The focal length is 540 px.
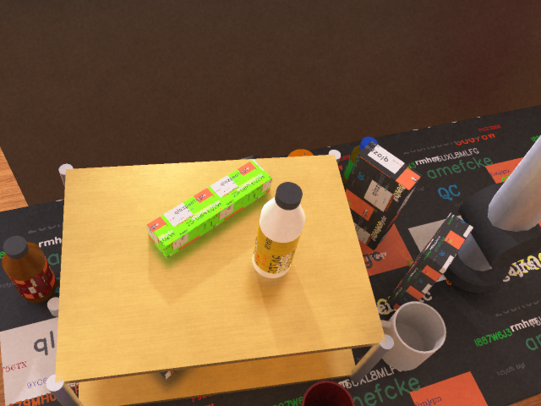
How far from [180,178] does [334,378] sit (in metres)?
0.383

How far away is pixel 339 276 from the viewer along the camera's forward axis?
74.7 cm

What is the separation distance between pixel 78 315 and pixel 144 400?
0.182m

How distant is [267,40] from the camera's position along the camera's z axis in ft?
3.898

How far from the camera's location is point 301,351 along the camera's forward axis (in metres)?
0.683

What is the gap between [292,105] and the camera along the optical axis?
1.404m

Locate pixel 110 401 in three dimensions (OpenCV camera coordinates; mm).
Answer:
(-226, 280, 765)

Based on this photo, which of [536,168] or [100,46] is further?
[100,46]

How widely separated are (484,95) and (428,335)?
3.479ft

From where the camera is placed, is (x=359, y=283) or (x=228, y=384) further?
(x=228, y=384)

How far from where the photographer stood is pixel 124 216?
75.8 centimetres

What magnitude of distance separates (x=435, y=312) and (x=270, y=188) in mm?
311

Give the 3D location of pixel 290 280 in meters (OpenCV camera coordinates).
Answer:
(0.027, 0.105, 0.735)

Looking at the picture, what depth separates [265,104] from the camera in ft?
4.481

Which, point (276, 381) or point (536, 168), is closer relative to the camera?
point (536, 168)

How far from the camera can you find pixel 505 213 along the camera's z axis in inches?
31.41

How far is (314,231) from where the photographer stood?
781mm

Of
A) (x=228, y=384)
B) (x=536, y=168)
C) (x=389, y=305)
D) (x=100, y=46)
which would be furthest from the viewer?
(x=100, y=46)

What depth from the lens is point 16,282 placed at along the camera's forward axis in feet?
2.566

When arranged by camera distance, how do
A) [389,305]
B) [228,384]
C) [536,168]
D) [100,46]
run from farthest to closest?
1. [100,46]
2. [389,305]
3. [228,384]
4. [536,168]

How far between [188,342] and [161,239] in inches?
5.34

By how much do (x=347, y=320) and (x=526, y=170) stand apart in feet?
1.032

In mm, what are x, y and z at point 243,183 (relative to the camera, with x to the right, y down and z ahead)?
(-39, -28, 771)
